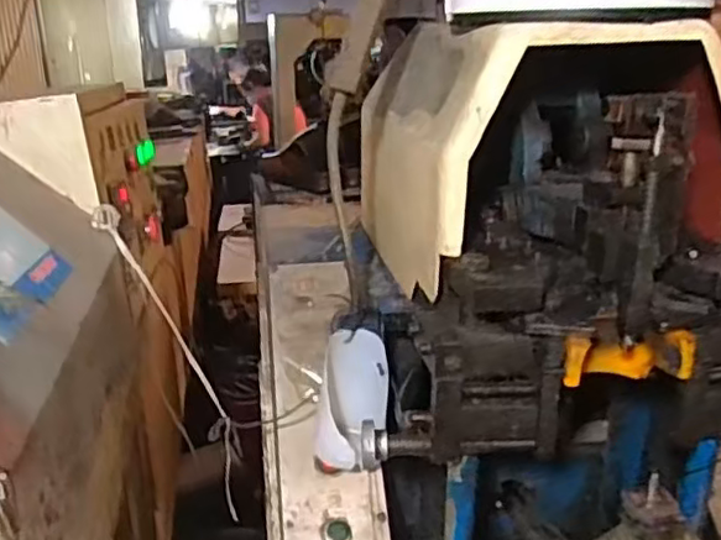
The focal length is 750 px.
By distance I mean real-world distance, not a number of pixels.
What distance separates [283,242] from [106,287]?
20.42 inches

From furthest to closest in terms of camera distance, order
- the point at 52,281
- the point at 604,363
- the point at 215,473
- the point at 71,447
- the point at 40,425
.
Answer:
the point at 215,473 → the point at 604,363 → the point at 52,281 → the point at 71,447 → the point at 40,425

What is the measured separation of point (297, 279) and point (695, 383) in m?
0.532

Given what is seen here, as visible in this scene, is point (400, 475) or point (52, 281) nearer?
point (52, 281)

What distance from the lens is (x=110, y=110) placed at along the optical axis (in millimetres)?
976

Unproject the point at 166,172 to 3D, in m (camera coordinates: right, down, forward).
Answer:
(-0.432, -0.216, 1.666)

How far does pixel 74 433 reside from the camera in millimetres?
555

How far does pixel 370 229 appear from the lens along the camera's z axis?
1192 mm

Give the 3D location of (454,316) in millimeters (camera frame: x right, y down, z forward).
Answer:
(95, 48, 759)

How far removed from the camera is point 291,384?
962 millimetres

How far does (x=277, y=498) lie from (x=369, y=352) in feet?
0.704

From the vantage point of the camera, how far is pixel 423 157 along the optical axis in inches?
32.02

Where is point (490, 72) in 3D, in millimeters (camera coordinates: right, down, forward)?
(118, -180, 704)

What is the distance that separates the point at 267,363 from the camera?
100.6 cm

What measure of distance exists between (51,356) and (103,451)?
0.130 m

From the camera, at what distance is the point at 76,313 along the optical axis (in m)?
0.633

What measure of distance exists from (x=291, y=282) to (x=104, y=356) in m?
0.394

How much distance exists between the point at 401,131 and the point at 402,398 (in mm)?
325

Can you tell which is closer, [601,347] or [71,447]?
[71,447]

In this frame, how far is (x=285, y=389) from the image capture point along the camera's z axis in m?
0.959

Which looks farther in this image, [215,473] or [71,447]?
[215,473]

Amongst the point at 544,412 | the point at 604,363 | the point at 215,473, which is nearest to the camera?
the point at 544,412

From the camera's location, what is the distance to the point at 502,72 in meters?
0.699
